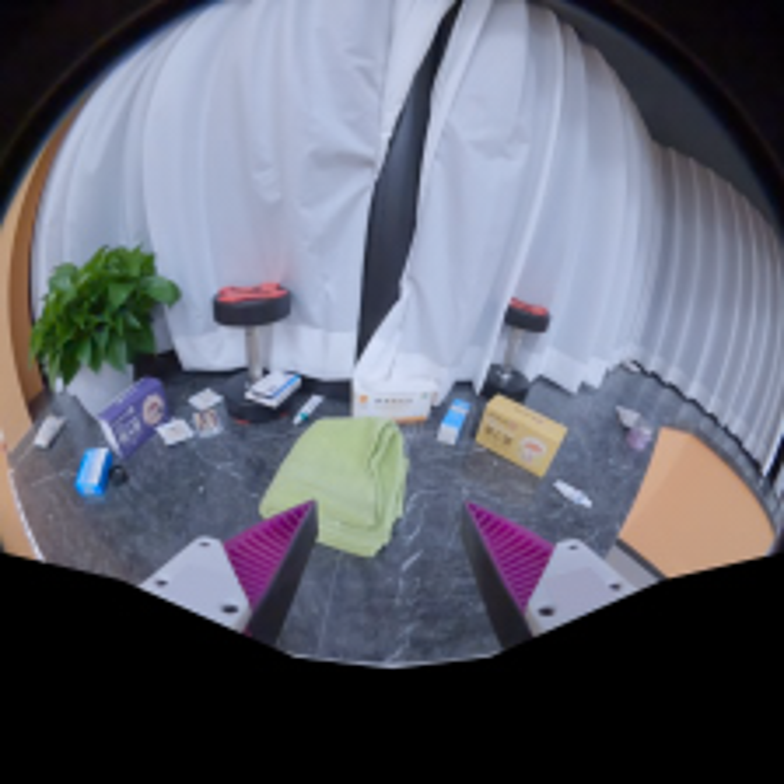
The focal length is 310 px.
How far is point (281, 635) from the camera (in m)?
0.252
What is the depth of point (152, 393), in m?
0.486
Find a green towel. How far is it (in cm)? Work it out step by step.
Position in the image: (355, 470)
Opposite edges: (291, 453), (400, 501)
Size in the image = √((400 − 291)² + (501 − 453)²) = 119 px
True size ≈ 18.4 cm
Distance from the camera = focal length × true size ÷ size in the image = 310 × 18.4 ÷ 119 = 47.9 cm
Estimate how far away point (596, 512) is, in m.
0.471
